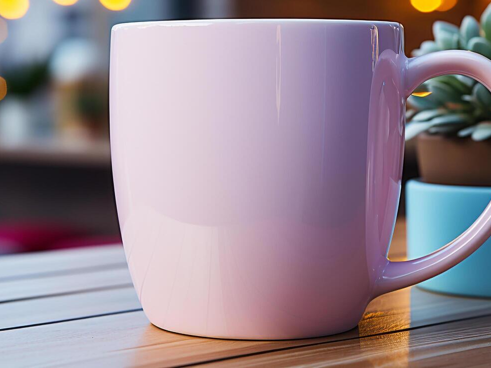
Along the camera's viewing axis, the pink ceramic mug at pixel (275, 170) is 15.2in out.
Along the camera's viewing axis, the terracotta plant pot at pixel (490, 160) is 18.5in out.
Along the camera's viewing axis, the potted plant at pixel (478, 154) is 18.6in out.
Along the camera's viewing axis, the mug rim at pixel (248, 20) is 15.5in out.
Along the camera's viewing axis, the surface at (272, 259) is 15.4in out.
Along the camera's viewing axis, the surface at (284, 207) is 15.3in out.
